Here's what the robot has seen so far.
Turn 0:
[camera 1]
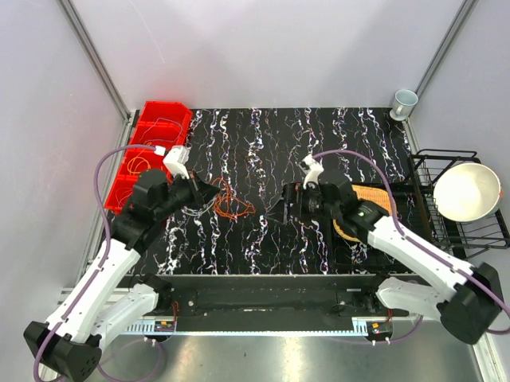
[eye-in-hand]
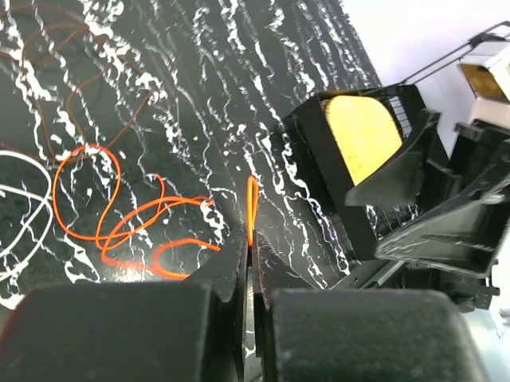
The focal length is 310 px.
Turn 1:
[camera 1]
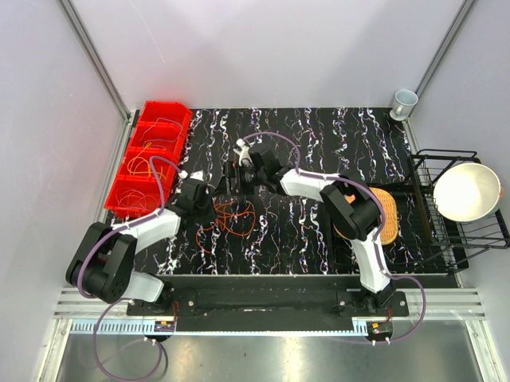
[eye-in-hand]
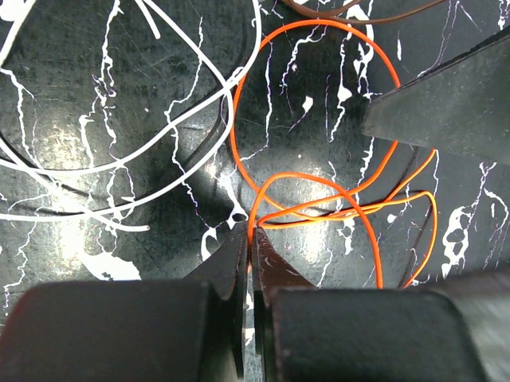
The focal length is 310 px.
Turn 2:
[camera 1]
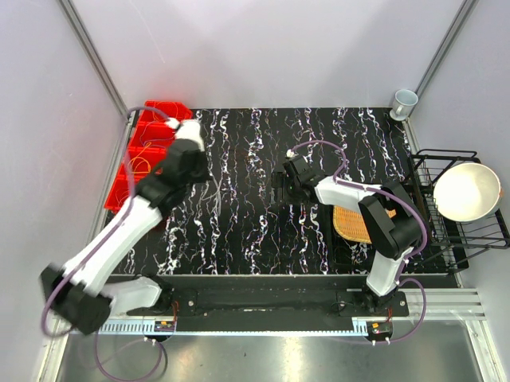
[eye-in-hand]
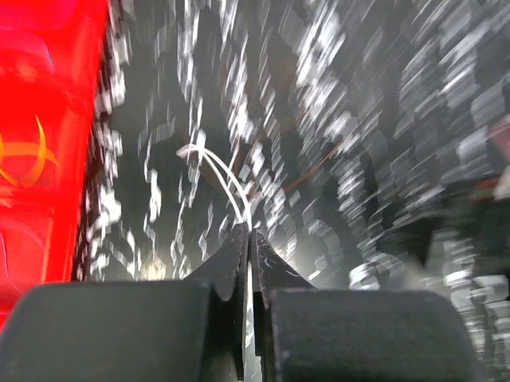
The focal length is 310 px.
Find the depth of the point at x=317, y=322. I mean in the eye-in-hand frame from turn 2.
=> 0.032 m
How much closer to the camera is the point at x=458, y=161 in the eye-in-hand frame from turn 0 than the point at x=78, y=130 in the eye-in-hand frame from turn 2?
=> 0.061 m
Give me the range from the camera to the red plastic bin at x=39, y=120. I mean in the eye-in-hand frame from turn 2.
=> 0.363 m
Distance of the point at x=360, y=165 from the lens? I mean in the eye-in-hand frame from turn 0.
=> 0.541 m
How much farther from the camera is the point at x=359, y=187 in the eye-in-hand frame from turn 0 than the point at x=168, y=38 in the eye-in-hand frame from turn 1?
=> 0.195 m
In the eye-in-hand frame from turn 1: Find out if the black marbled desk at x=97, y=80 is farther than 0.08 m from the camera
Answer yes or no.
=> yes
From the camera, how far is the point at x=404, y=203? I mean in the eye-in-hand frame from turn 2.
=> 0.406 m
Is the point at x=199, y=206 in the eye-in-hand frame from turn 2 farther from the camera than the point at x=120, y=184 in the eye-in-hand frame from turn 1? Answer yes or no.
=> yes
